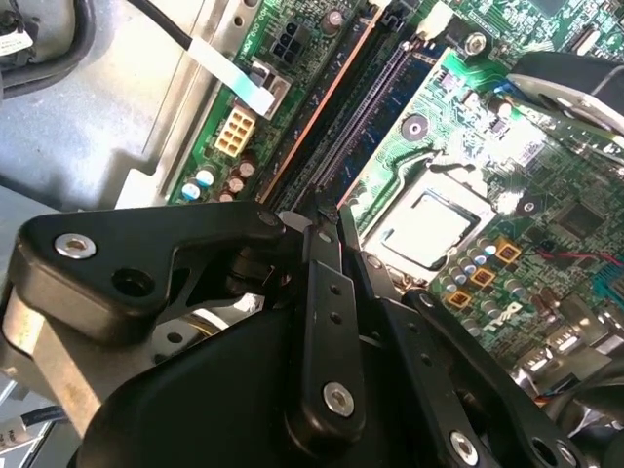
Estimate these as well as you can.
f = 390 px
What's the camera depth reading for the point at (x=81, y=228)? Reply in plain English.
Somewhere near 0.077 meters.
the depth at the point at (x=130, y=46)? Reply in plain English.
0.166 meters, roughly.
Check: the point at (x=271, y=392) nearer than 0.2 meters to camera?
Yes.
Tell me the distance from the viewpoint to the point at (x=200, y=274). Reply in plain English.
The point at (x=200, y=274) sits about 0.099 meters away.
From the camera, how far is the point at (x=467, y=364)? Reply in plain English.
The point at (x=467, y=364) sits about 0.096 meters away.
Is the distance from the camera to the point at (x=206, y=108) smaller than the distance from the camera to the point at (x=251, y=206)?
No.
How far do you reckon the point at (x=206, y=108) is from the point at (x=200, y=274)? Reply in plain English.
0.102 meters
